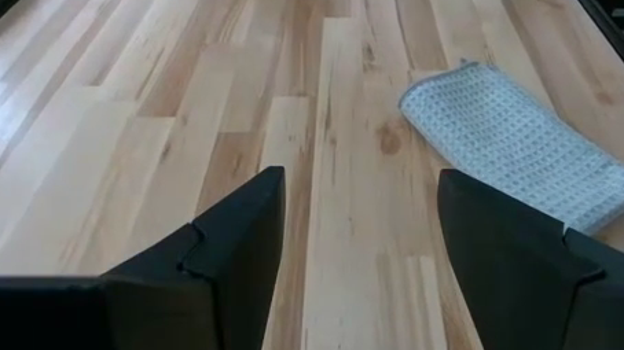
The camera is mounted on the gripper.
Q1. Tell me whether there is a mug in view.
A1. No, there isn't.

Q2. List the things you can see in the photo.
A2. A light blue-grey textured cloth, a wooden surface, two black gripper fingers, and part of a dark object at the top right edge are in view.

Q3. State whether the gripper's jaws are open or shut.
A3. The gripper's jaws are open.

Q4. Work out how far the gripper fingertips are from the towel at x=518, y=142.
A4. 30.2 cm

